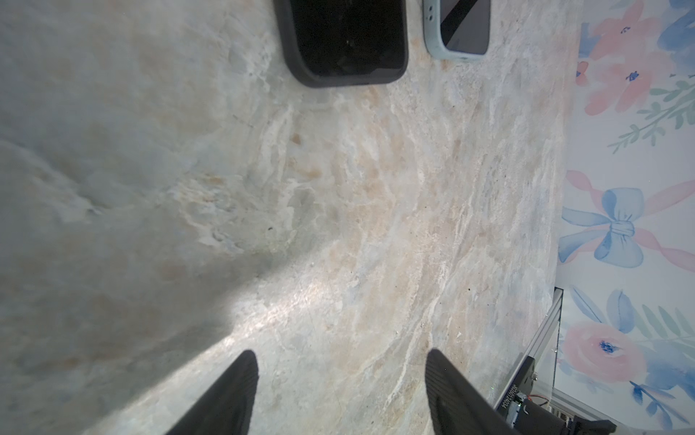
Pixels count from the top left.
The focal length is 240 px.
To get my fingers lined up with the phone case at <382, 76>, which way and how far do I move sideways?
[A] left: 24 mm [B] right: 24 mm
B
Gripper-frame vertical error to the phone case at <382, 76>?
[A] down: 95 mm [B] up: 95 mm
B
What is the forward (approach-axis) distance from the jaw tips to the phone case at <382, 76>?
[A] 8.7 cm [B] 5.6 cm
A
